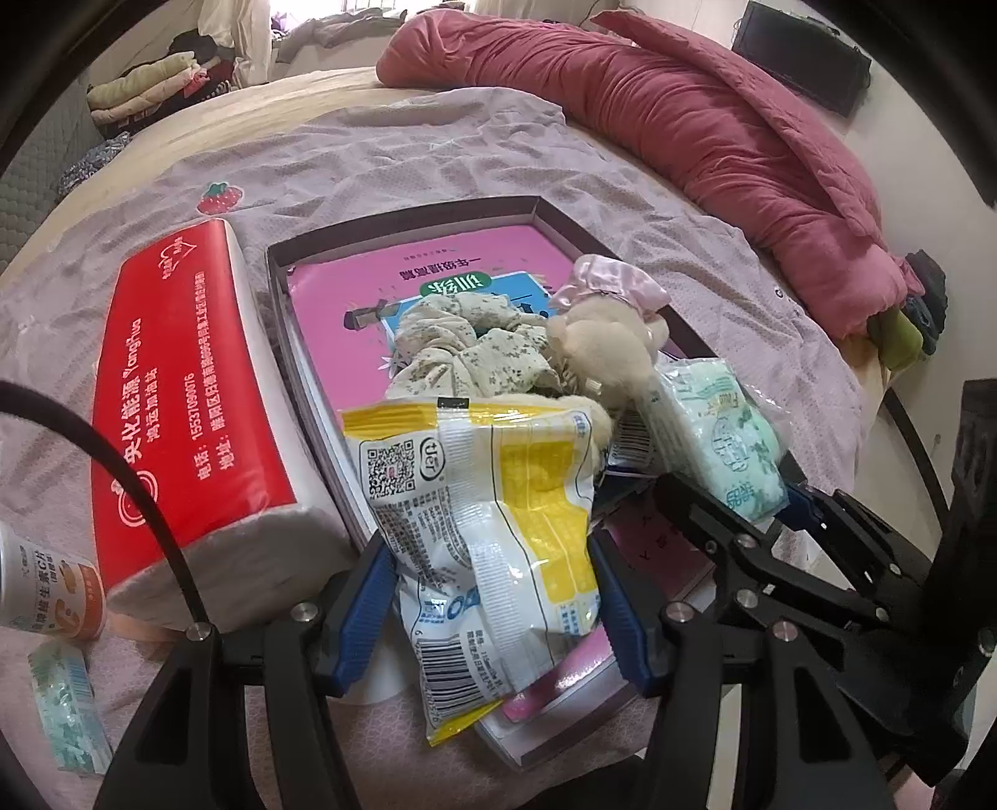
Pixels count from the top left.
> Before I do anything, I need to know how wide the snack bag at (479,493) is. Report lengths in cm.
About 5.7cm
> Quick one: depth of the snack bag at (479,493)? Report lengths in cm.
About 10.7cm
